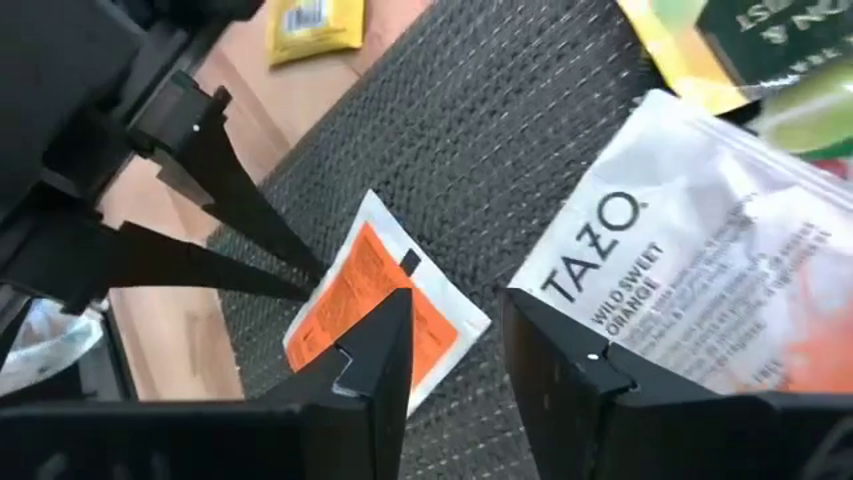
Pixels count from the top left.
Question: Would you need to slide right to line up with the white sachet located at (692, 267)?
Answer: yep

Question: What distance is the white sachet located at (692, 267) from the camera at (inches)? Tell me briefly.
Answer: Around 4.0 inches.

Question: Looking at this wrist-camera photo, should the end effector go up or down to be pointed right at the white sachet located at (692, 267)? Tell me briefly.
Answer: Up, in the image.

